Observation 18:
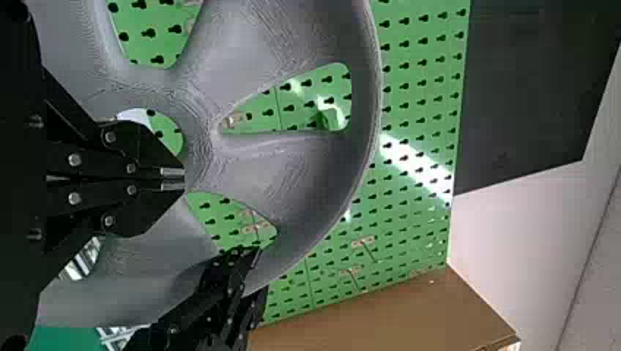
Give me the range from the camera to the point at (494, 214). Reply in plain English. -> 1206 mm, roughly.
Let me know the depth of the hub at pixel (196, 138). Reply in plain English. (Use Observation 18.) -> Roughly 175 mm.
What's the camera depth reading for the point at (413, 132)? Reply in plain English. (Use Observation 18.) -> About 855 mm.
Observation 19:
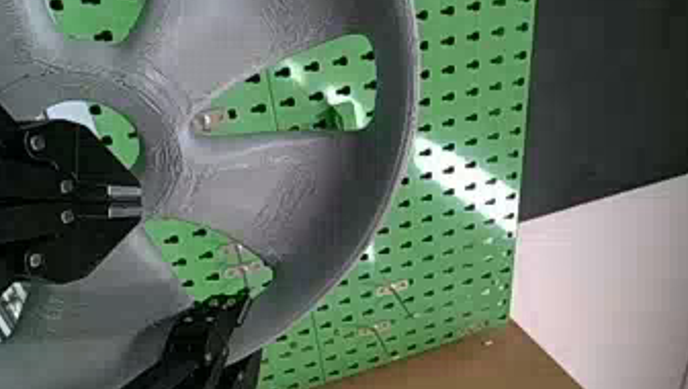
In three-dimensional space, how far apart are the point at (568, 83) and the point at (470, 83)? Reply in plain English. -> Estimated: 300 mm.
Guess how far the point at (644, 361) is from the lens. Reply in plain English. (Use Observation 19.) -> That's 1604 mm.
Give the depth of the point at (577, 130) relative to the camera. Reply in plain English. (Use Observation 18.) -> It's about 1109 mm away.
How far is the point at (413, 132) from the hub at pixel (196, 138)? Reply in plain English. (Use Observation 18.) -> 768 mm or so.
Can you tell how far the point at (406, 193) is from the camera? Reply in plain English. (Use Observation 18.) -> I'd estimate 938 mm.
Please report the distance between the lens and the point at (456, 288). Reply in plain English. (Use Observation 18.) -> Around 1079 mm.
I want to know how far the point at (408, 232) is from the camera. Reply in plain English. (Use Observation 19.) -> Approximately 929 mm.
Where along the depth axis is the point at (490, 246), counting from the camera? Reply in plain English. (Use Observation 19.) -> The point at (490, 246) sits about 1023 mm away.
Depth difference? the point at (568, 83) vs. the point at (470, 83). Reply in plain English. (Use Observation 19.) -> 156 mm, approximately.
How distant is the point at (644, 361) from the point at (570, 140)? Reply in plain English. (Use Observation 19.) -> 1040 mm
